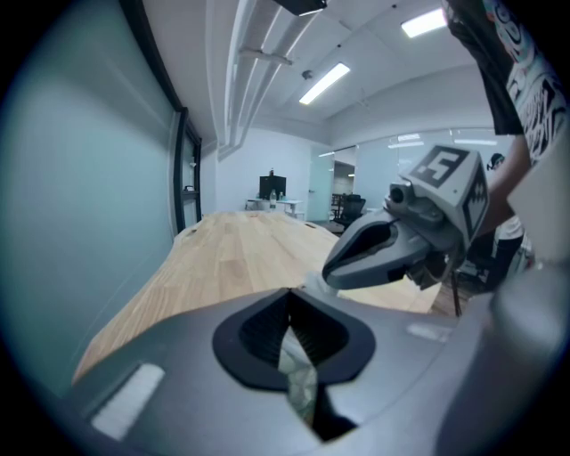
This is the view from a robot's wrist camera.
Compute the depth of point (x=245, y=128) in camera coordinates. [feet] 6.6 feet
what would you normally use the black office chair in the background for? it's for sitting on, usually while working at a desk.
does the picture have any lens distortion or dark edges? yes, it has a strong fisheye look with curved lines and black corners.
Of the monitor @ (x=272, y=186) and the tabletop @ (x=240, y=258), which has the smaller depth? the tabletop
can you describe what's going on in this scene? a grey gripper with black-lined jaws is in the foreground, and a second similar gripper with a black and white marker on it is to the right, over a long light wood table. someone is standing at the right edge of the view. the room looks like an office, with glass walls, white pipes along the ceiling, and a desk and chair at the far end.
